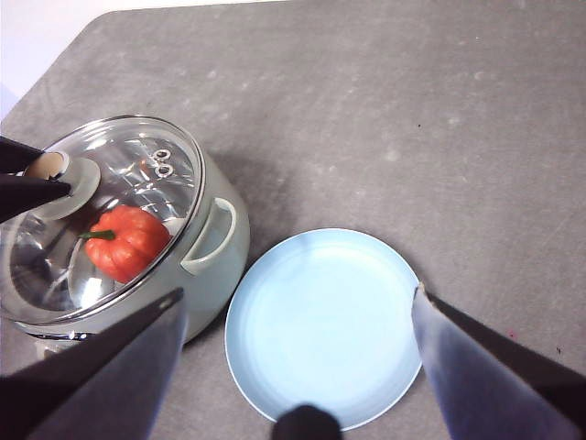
viewer distance to the pumpkin @ (126,240) (metres)	0.41
camera proximity the point at (386,204) vs the point at (520,252)	point at (520,252)
the plate @ (320,321) depth (metres)	0.42
camera range to the point at (33,190) (metres)	0.33
the point at (388,187) z distance from camera (metres)	0.49
